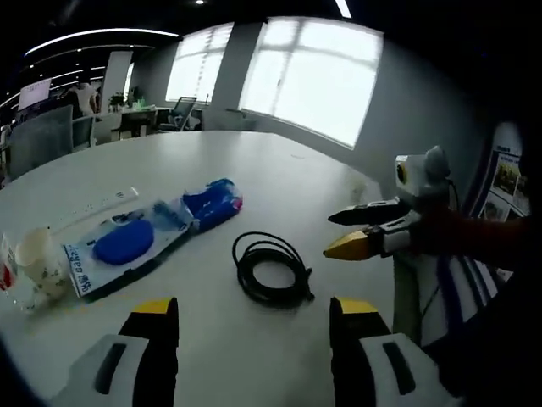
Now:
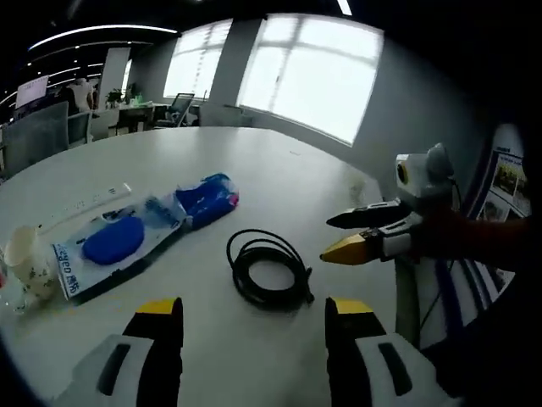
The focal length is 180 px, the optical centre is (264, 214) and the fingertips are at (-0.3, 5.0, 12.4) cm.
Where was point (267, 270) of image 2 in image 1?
[270, 270]
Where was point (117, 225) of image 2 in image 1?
[127, 228]
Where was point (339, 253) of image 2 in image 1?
[341, 249]
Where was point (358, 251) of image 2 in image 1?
[360, 247]
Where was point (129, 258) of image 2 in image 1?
[140, 258]
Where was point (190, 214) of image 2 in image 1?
[197, 217]
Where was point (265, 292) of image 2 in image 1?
[268, 291]
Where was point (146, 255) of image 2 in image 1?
[157, 256]
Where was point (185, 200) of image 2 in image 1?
[192, 204]
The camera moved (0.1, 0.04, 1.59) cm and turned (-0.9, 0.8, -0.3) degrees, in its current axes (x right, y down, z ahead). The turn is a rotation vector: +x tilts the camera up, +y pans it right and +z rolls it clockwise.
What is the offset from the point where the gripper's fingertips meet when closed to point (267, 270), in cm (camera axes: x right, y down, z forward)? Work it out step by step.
In image 1: (270, 270)
Lens distortion: small
Corrected for the turn = (270, 270) rotated by (0.9, -0.8, 0.3) degrees = (267, 267)
Parallax in y = 267 - 270 = -3 px, too small to triangulate
Depth ~ 25.3 cm
Right of the camera ~ 0.4 cm
Down from the camera ~ 8.1 cm
From the fingertips = (right, down, depth) - fingertips = (0.4, 8.1, 25.3) - (-0.3, 5.0, 12.4) = (0.7, 3.1, 12.9) cm
Would the fingertips close on that exact spot? no
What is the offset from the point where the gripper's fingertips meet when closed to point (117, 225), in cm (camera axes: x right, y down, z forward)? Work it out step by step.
In image 1: (127, 228)
Lens distortion: too large to triangulate
Depth ~ 22.1 cm
Right of the camera ~ -24.2 cm
Down from the camera ~ 1.8 cm
From the fingertips = (right, down, depth) - fingertips = (-24.2, 1.8, 22.1) - (-0.3, 5.0, 12.4) = (-23.9, -3.2, 9.7) cm
Would the fingertips close on that exact spot? no
